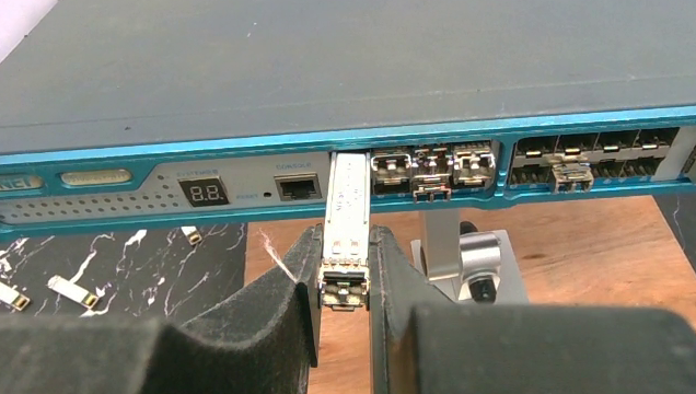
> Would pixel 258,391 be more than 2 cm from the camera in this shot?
yes
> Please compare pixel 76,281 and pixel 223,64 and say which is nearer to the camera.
pixel 223,64
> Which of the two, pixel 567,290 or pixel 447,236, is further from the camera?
pixel 567,290
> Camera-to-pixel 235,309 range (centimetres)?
around 8.3 cm
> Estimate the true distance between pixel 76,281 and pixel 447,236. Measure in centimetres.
around 39.0 cm
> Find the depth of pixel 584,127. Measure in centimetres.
around 15.4 cm
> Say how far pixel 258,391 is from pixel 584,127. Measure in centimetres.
around 14.1 cm
